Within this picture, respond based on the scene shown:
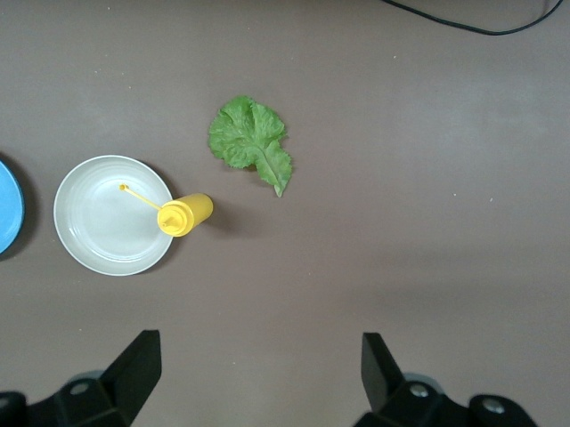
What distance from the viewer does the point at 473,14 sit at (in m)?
0.55

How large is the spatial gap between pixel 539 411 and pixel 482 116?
560mm

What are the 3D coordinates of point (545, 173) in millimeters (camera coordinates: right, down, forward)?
(443, -72, 586)

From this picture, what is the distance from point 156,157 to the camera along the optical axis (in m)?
0.57

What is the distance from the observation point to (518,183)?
1.926 feet

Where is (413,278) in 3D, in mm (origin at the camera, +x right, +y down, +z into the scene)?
(223, 113, 606)

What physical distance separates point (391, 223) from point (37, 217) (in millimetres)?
604

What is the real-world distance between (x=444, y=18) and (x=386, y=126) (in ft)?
0.63

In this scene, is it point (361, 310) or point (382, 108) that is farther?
point (361, 310)

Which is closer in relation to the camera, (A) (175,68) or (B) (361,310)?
(A) (175,68)

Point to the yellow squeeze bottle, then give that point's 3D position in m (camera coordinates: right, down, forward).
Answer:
[185, 215], at (-0.127, 0.001, 0.433)

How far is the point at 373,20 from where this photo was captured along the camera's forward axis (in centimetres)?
54.9

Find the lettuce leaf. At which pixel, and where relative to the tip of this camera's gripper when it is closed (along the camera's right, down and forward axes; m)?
(250, 141), offset (-0.048, -0.178, 0.392)

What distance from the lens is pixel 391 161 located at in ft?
1.90

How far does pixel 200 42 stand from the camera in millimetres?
548

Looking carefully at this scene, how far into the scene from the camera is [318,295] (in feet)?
1.99

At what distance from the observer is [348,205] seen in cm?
58.8

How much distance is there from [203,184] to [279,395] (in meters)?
0.41
